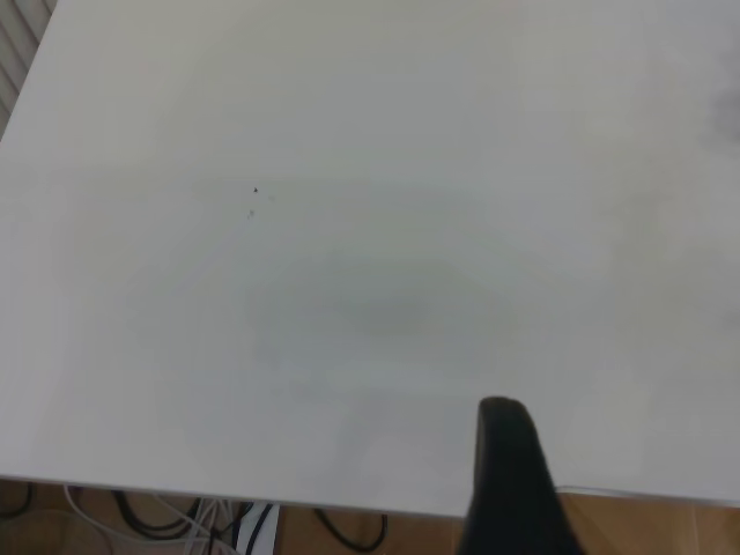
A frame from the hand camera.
(1) What distance separates point (158, 36) from the camera?
Solution: approx. 65.0cm
(2) Quick one: point (145, 142) nearer the lens than point (64, 428)? Answer yes or no.
Solution: no
(3) Point (180, 63) or point (197, 289): which one is nearer the camera?
Solution: point (197, 289)
(4) what is distance of point (390, 180) to the camera
Solution: approx. 57.6cm
